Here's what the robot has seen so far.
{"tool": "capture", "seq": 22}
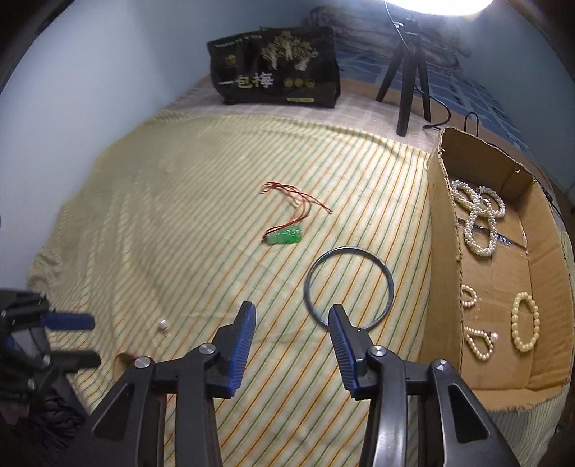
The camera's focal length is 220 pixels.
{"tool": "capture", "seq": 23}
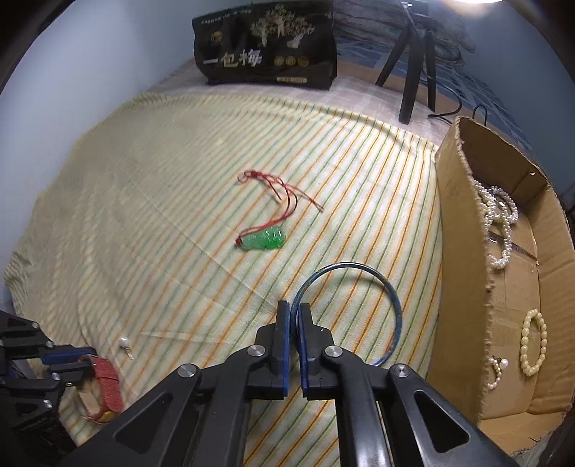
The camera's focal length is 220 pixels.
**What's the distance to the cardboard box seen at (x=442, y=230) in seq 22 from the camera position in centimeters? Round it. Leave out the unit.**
14

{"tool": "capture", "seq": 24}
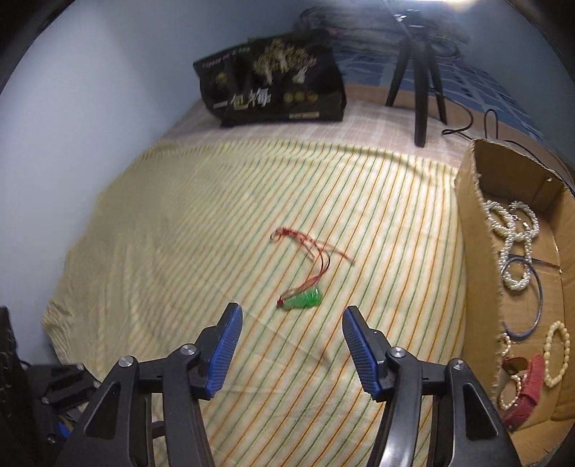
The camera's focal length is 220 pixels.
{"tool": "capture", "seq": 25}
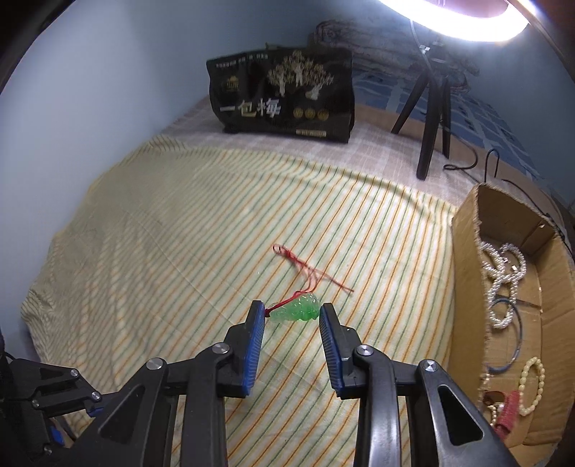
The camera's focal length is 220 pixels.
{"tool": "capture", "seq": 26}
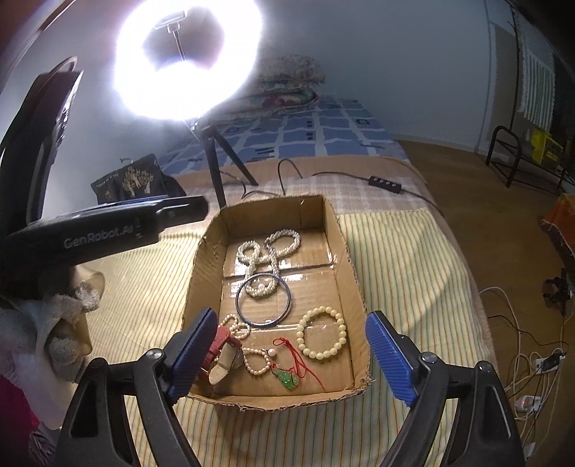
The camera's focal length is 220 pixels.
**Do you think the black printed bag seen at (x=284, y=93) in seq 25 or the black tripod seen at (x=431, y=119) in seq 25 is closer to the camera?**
black tripod

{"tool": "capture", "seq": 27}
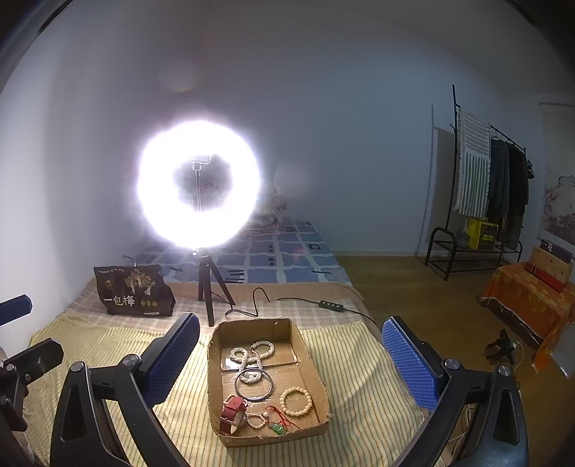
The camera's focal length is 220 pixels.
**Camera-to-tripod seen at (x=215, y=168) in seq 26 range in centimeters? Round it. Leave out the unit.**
39

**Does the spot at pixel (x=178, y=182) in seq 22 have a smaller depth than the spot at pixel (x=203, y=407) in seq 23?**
No

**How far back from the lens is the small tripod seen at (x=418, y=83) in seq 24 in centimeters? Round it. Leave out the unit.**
19

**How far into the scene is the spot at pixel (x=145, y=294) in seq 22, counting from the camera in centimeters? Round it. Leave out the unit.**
18

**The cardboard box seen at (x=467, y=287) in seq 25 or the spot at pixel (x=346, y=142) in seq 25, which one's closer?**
cardboard box seen at (x=467, y=287) in seq 25

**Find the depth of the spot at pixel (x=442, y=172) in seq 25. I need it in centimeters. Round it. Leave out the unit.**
26

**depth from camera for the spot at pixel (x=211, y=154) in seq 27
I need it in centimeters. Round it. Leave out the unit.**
42

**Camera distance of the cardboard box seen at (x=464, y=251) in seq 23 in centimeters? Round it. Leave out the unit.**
10

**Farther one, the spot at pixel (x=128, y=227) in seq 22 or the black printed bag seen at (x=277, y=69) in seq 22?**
black printed bag seen at (x=277, y=69) in seq 22

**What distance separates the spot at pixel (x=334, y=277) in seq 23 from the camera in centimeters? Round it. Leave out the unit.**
14

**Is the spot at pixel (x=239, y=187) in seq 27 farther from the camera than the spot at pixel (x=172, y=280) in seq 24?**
Yes

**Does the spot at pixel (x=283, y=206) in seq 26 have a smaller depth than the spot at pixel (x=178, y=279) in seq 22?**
No

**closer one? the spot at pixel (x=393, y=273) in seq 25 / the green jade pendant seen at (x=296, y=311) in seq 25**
green jade pendant seen at (x=296, y=311) in seq 25

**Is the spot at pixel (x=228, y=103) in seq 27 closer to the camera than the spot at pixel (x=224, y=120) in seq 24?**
No

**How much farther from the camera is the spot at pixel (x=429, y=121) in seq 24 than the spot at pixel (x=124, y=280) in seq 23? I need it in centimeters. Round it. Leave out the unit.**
12

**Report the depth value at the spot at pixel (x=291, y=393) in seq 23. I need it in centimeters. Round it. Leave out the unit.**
11

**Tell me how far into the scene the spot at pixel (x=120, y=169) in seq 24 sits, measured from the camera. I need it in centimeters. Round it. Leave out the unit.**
37

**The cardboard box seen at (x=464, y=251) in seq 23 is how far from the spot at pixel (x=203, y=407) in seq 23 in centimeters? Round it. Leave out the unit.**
15

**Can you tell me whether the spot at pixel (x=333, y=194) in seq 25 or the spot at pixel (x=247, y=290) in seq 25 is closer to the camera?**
spot at pixel (x=247, y=290) in seq 25

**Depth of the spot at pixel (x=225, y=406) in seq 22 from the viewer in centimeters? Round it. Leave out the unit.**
13

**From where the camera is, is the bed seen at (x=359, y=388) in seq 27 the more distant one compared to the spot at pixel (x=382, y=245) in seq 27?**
No

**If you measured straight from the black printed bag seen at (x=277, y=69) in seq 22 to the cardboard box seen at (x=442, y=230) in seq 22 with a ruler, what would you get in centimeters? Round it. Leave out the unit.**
35

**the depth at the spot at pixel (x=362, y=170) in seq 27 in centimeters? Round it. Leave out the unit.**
172

